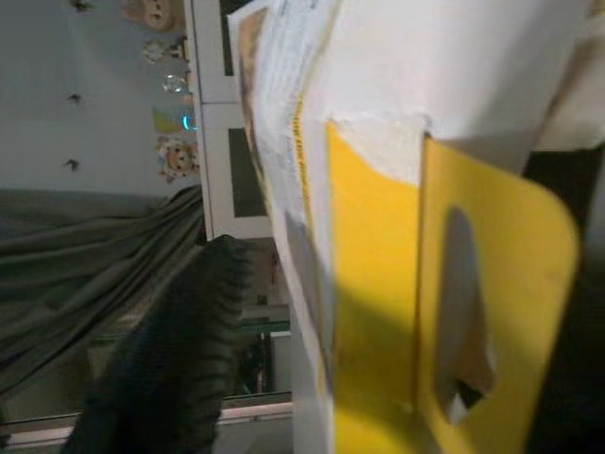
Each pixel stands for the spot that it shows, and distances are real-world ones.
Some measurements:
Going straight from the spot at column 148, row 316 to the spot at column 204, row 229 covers 1.27 m.
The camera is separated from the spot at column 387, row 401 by 0.08 m.
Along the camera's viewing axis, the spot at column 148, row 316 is 0.07 m out.
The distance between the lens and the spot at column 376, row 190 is 0.06 m.
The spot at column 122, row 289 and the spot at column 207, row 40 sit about 0.87 m from each other.
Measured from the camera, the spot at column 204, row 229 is 1.30 m away.
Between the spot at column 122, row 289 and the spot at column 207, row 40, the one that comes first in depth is the spot at column 207, row 40.
